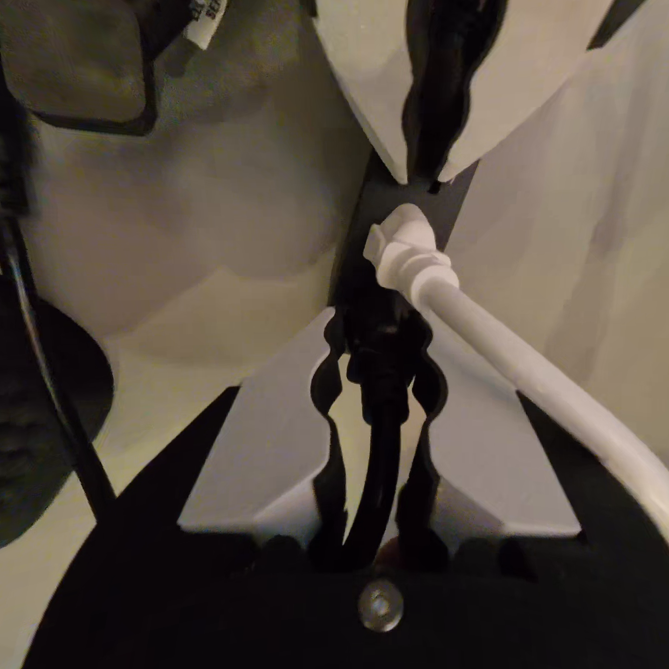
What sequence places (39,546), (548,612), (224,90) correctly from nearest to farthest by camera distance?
(548,612) → (224,90) → (39,546)

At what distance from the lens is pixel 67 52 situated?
0.12 metres

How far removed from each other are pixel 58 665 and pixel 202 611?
0.02 meters

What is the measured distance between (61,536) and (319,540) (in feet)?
0.86

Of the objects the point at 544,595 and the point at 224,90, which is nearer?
the point at 544,595

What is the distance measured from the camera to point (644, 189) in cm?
15.4

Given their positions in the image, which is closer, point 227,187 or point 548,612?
point 548,612

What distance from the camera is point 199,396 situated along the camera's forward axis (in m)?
0.21

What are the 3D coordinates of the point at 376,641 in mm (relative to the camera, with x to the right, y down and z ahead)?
(5, 38, 45)

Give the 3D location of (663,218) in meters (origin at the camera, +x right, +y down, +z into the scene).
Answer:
(0.153, -0.053, 0.158)

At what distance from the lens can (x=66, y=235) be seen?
0.18 metres

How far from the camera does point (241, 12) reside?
0.467 ft

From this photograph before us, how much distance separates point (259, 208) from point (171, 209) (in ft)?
0.12

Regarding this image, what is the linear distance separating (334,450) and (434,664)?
3.9cm

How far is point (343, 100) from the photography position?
0.15m

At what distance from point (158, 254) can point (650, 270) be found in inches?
9.15

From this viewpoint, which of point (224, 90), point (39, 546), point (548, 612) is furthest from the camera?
point (39, 546)

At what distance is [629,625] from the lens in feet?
0.15

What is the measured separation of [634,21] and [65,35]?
7.42 inches

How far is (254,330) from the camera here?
19.4 centimetres

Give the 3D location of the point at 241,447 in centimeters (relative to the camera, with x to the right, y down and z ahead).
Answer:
(-1.8, 2.3, 7.9)

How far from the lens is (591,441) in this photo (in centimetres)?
6.7
